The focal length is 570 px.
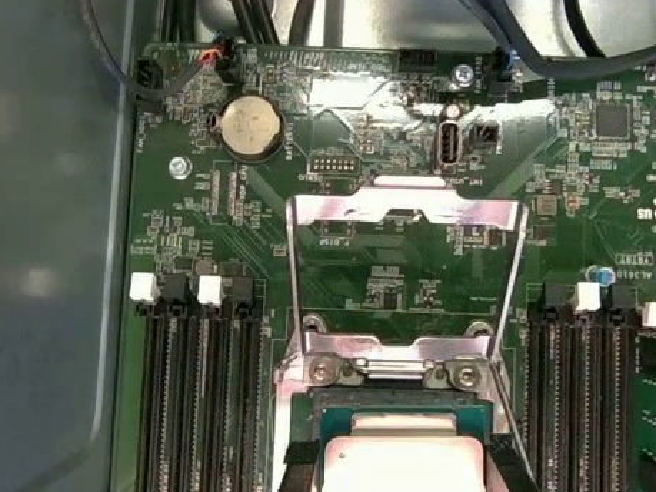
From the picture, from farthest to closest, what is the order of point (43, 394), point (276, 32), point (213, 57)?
point (276, 32) > point (213, 57) > point (43, 394)

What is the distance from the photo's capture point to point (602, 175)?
7.29 inches

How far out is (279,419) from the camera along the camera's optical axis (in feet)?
0.60

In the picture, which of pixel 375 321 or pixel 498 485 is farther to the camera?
pixel 375 321

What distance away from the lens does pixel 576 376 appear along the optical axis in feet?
0.58

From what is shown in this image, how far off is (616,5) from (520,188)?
0.08 metres

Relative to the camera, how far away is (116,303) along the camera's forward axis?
0.19m

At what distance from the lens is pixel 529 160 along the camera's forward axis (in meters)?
0.19

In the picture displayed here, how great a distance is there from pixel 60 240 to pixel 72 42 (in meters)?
0.06

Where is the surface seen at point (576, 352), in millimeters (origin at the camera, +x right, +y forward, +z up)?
(80, 178, -34)

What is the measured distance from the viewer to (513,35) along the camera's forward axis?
158 mm

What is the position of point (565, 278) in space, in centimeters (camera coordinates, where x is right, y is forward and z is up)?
(7.9, 18.4, -1.1)

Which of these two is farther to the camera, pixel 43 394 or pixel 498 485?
pixel 43 394

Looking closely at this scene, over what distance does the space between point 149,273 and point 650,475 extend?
16.1cm

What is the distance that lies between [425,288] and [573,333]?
0.05 metres

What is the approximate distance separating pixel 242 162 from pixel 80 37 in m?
0.06

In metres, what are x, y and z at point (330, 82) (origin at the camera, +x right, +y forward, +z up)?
(0.001, 0.193, 0.056)

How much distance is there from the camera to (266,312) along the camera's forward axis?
189mm

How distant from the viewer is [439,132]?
0.18 metres

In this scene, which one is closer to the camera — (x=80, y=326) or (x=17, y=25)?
(x=17, y=25)

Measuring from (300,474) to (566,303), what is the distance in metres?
0.10

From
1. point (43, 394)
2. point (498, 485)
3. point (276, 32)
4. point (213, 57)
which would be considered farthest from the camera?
point (276, 32)

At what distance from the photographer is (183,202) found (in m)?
0.19
